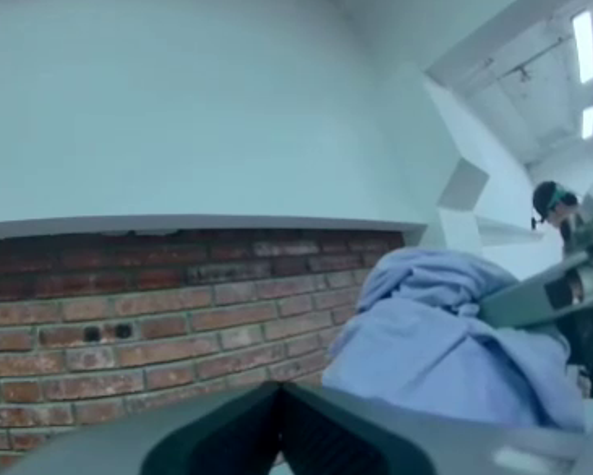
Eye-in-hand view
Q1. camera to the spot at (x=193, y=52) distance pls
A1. 595 mm, roughly.

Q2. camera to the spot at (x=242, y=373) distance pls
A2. 554 mm, roughly.

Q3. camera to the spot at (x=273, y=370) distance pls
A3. 598 mm, roughly.

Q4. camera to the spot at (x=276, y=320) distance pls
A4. 650 mm, roughly.

